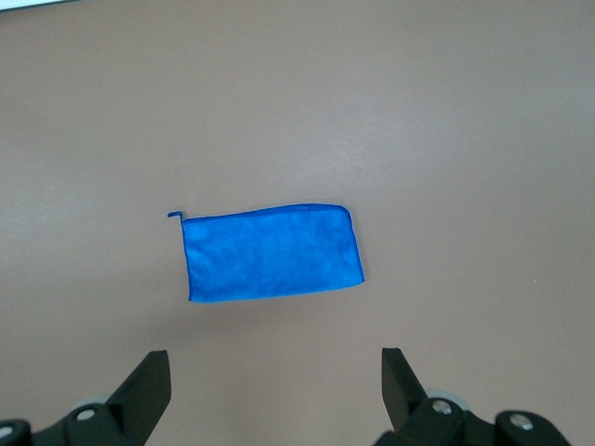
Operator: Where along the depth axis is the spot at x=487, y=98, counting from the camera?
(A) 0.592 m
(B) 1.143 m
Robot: A
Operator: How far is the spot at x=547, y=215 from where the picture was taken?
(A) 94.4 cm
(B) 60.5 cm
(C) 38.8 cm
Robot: B
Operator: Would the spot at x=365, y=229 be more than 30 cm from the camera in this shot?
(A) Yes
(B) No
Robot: A
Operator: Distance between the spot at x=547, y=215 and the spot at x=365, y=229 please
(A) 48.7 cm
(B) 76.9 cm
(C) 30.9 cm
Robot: C
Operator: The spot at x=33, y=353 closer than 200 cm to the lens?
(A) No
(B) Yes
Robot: B
